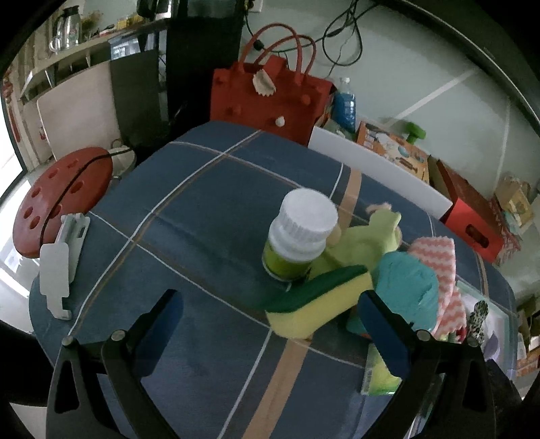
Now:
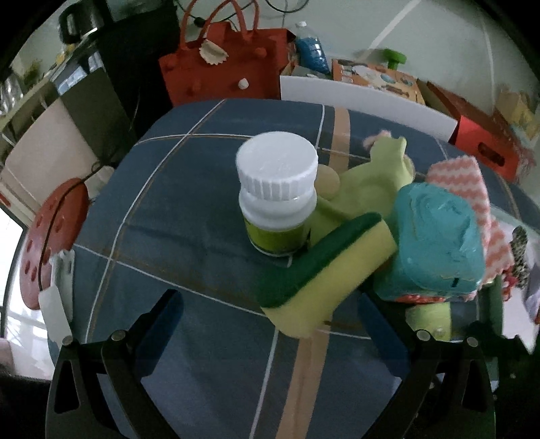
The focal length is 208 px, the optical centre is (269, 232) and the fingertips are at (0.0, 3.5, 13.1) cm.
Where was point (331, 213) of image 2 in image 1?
[329, 258]
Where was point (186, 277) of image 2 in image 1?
[201, 278]
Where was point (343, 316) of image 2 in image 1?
[320, 338]
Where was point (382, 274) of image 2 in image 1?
[356, 312]
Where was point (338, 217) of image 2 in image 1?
[334, 262]
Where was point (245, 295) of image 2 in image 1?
[248, 305]
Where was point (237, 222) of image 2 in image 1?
[253, 244]
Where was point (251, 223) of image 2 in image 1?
[273, 250]
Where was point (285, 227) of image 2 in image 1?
[298, 260]
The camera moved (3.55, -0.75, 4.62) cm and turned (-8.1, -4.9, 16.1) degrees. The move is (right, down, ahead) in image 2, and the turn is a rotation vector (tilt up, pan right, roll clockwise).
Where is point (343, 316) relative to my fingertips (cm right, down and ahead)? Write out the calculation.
Same point in image 1: (320, 338)
Lens distortion: too large to triangulate
Depth by eye ≈ 16.2 cm
Right of the camera ≈ 6.4 cm
Down from the camera ≈ 7.3 cm
Offset = (right, down, depth) - fingertips = (6.4, 7.3, 16.2) - (0.0, 3.5, 13.1) = (6.4, 3.8, 3.1) cm
Between the fingers? no
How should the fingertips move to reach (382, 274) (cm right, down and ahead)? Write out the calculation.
Same point in image 1: (356, 312)
Lens distortion: too large to triangulate
Depth by eye ≈ 14.6 cm
Right of the camera ≈ 9.1 cm
Down from the camera ≈ 3.3 cm
Offset = (right, down, depth) - fingertips = (9.1, 3.3, 14.6) - (0.0, 3.5, 13.1) = (9.1, -0.2, 1.5) cm
Between the fingers? no
